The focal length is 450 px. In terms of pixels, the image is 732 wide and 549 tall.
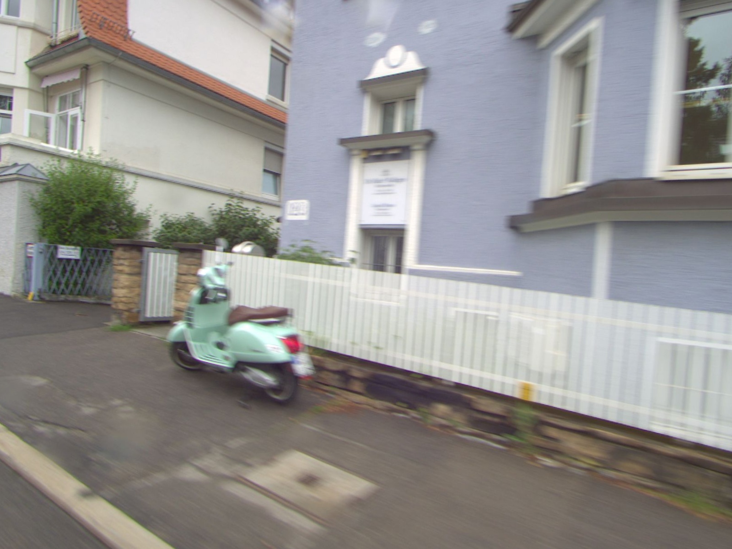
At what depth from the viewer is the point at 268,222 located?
13188 millimetres

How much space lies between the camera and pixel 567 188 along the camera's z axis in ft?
16.9

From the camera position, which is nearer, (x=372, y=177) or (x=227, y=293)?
(x=227, y=293)

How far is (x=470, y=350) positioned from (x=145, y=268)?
17.7ft

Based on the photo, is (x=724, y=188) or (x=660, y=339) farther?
(x=724, y=188)

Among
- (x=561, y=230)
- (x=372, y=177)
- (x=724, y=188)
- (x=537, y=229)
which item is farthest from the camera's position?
(x=372, y=177)

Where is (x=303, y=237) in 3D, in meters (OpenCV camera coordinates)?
(-1.05, -0.60, 7.70)

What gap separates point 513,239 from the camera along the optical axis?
5.61m

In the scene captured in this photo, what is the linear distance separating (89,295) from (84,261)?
0.77m

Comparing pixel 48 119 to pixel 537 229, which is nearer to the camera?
pixel 537 229

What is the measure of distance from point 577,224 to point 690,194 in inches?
39.3

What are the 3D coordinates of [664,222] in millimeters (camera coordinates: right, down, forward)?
(2617, -441, 3821)

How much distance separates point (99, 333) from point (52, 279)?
3622 mm

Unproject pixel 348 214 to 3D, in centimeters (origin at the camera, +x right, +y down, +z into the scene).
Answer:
(-27, -90, 715)

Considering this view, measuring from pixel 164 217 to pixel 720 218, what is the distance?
12.1 metres

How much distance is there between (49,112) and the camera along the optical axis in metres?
12.8

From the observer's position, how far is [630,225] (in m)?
3.95

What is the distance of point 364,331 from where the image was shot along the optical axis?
468 centimetres

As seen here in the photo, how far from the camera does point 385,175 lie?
677cm

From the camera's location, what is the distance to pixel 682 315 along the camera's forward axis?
307cm

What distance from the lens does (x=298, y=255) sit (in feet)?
20.6

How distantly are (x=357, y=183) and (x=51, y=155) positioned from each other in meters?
7.67

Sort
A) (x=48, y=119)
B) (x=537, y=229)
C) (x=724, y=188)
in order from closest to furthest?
(x=724, y=188), (x=537, y=229), (x=48, y=119)
